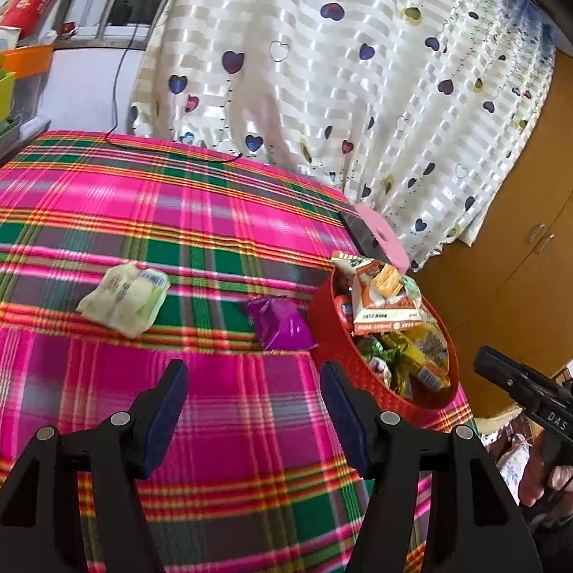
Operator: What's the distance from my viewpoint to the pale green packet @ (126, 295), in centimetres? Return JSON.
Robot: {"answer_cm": 20.6}
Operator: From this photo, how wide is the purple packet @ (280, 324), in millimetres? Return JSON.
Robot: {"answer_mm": 47}
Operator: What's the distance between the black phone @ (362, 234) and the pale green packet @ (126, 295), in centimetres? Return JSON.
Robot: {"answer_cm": 46.4}
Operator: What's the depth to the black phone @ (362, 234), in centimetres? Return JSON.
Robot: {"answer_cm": 50.9}
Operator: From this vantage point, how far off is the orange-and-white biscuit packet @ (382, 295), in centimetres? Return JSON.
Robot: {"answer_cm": 23.8}
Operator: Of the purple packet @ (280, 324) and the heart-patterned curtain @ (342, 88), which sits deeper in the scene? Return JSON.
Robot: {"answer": "heart-patterned curtain"}
